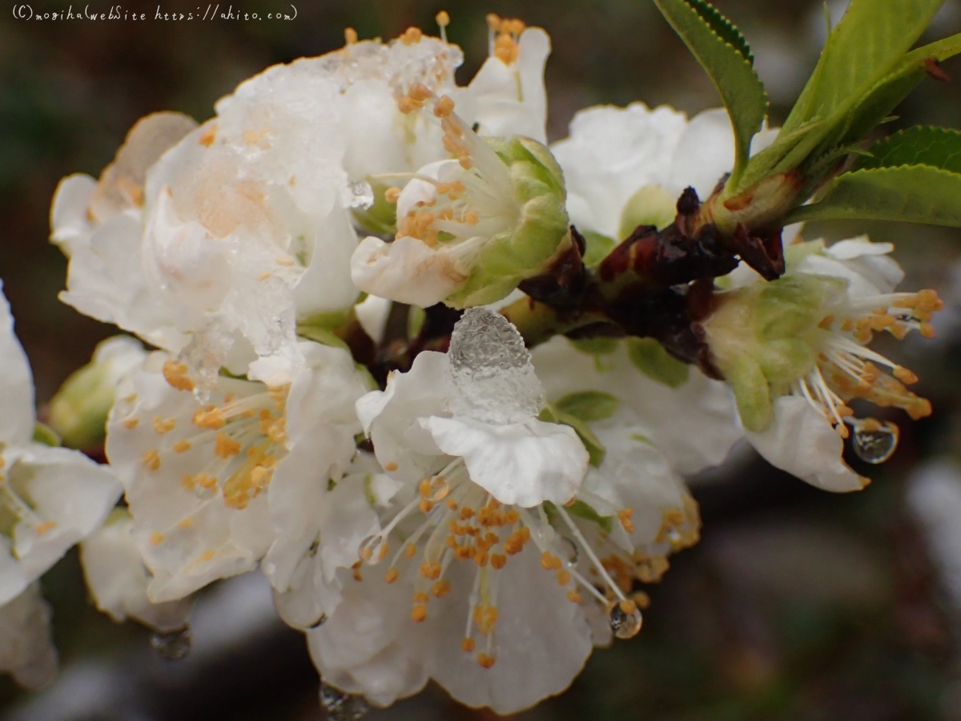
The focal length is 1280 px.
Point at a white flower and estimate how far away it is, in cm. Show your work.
Position in the image: (255, 219)
Opposite edges: (220, 364), (289, 66)
Apparent size = √((289 - 220)² + (364 - 66)²) = 306 px
True size ≈ 1.9 cm
Depth = focal length × true size / apparent size = 1280 × 1.9 / 306 = 7.9 cm
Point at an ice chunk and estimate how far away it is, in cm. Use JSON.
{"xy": [492, 370], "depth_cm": 7.4}
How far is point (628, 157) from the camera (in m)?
0.09
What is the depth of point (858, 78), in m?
0.07
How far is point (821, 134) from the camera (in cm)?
6.9
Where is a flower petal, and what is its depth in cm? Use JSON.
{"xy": [514, 457], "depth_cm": 7.0}
